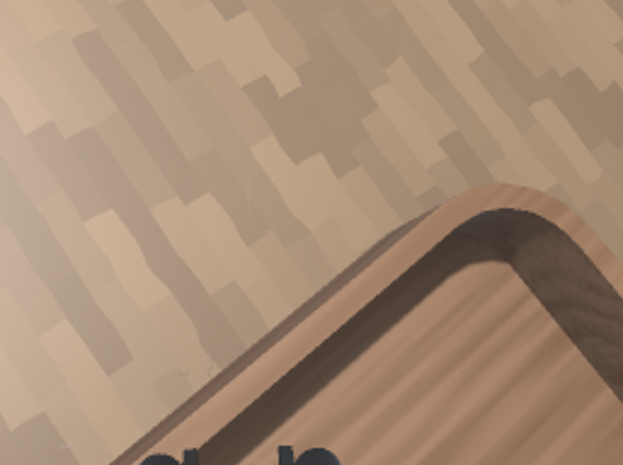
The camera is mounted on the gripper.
Now find how far the point at x=90, y=398 is from the point at x=321, y=320. Answer in cm. No need to be exact.

7 centimetres

Could you work out the distance between the point at x=384, y=422 and the point at x=318, y=330? Answer in cm. No need to be exact.

5 centimetres

Determine whether the point at x=321, y=320 is positioned at a distance of less than 10 centimetres from the camera.

no

